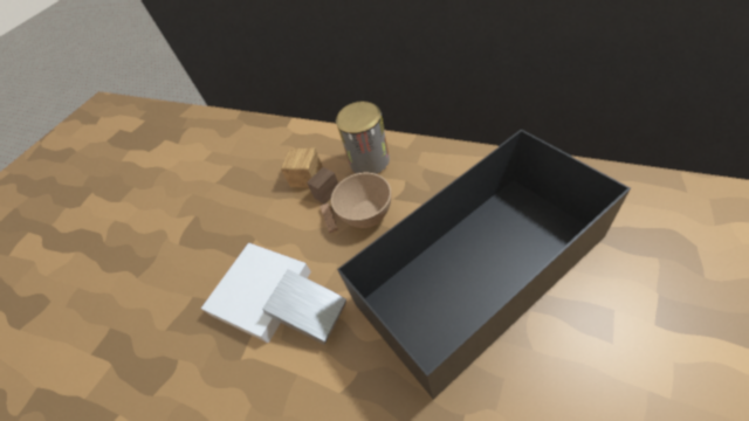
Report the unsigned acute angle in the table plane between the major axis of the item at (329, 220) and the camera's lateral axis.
About 70 degrees.

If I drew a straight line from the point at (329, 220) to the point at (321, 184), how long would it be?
About 6.2 centimeters.

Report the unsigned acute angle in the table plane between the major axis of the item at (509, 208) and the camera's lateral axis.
About 38 degrees.

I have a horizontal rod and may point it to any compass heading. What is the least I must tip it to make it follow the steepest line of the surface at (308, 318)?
About 19 degrees.

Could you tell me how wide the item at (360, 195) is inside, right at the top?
About 9.0 centimeters.

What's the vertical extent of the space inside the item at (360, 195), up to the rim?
About 4.7 centimeters.

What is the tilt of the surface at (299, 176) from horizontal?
About 90 degrees.

